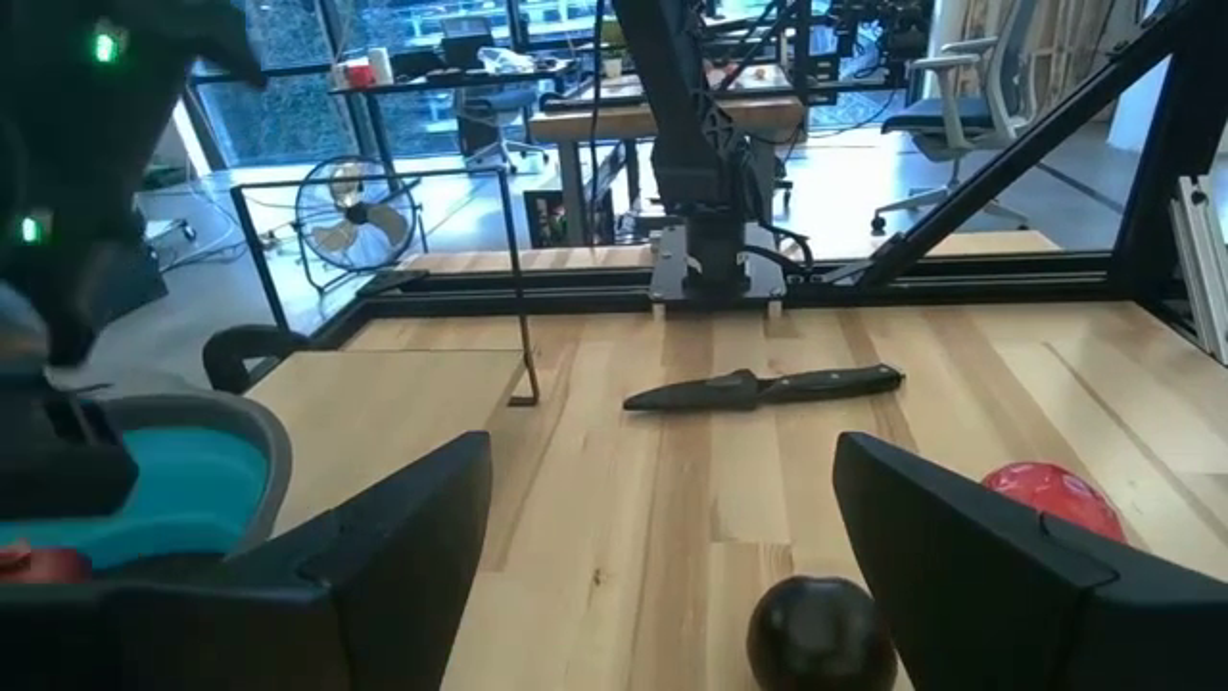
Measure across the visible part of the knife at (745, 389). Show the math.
True span ≈ 18.6 cm
Edges: (643, 392), (898, 385)
Span in the image = √((898 - 643)² + (392 - 385)²) = 255 px
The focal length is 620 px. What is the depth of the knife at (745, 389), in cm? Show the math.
Distance = focal length × true span / span in the image = 620 × 18.6 / 255 = 45.2 cm
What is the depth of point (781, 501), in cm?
36.6
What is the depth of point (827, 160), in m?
3.77
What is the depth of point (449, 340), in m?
0.60
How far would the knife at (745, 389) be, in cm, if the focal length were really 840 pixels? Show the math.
Distance = focal length × true span / span in the image = 840 × 18.6 / 255 = 61.3 cm
